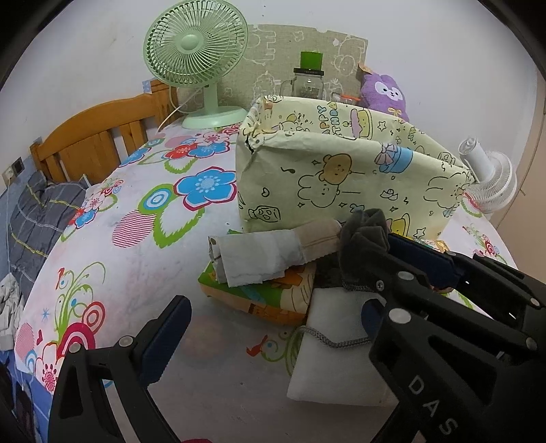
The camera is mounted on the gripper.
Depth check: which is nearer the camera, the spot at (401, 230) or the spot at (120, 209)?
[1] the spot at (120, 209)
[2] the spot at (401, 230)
[2]
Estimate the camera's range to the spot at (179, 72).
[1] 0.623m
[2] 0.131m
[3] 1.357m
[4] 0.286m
[4]
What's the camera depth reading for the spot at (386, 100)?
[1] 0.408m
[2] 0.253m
[1]
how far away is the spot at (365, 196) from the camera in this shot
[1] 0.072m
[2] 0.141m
[2]
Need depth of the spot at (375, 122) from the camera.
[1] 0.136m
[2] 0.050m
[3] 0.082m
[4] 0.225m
[4]
